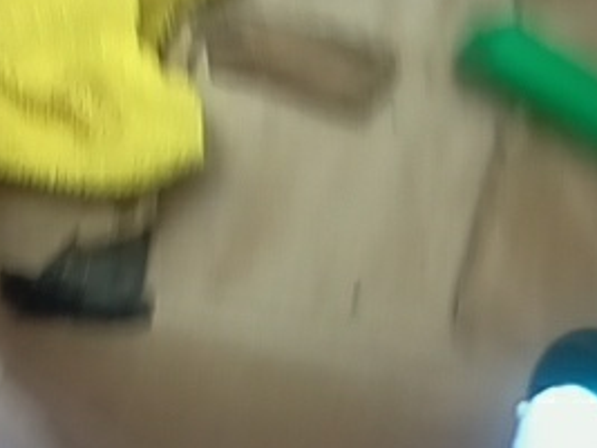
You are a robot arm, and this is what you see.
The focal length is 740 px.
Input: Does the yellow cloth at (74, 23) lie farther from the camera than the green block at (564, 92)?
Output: nope
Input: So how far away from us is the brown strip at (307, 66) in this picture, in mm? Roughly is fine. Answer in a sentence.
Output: It's 225 millimetres away.
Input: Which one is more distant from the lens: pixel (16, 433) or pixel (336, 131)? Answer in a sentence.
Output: Pixel (336, 131), it's more distant.
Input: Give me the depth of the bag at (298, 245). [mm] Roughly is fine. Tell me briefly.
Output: Maybe 240 millimetres.
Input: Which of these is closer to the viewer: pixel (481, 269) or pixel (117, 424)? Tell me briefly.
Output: Should be pixel (117, 424).
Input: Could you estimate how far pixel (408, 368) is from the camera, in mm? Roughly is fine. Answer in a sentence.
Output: The camera is 242 millimetres from pixel (408, 368).
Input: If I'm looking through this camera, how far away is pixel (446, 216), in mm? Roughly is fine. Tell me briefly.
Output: Somewhere near 241 millimetres.
